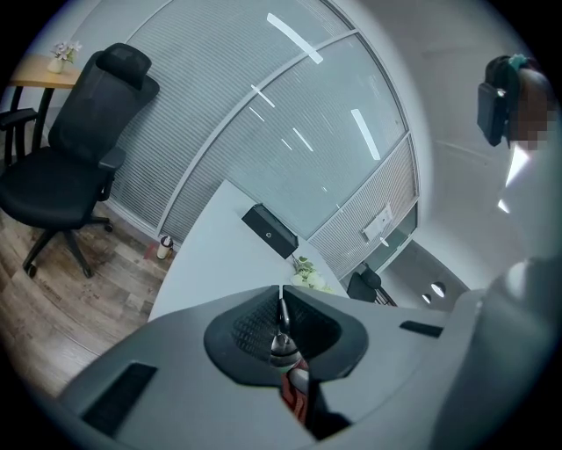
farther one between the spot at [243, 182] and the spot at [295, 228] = spot at [295, 228]
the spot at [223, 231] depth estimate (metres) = 0.363
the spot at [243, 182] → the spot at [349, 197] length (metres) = 0.915
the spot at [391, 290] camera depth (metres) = 2.498
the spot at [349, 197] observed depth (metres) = 1.122
